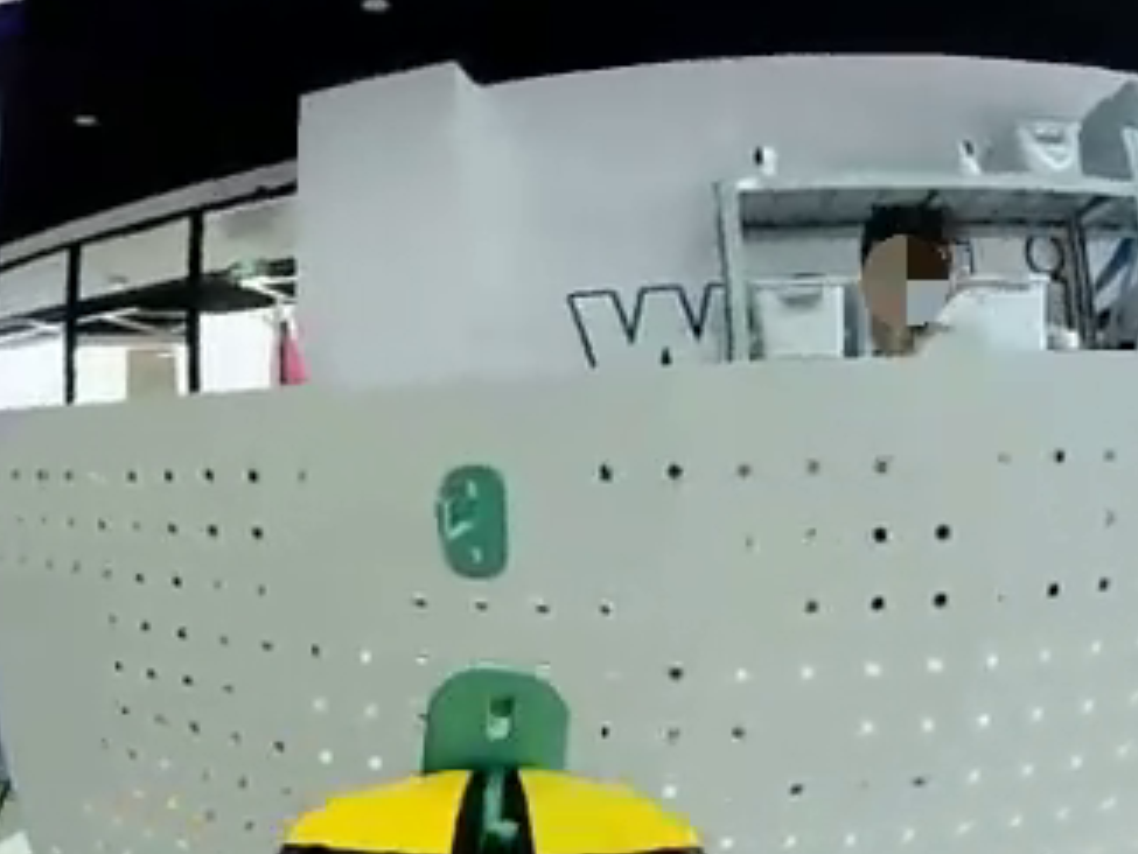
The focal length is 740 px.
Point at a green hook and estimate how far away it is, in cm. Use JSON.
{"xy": [470, 519], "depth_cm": 28.7}
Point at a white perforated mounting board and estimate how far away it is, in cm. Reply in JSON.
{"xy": [859, 684], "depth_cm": 24.2}
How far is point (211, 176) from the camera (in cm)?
375.6
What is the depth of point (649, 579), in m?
0.266
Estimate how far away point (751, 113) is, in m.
2.603
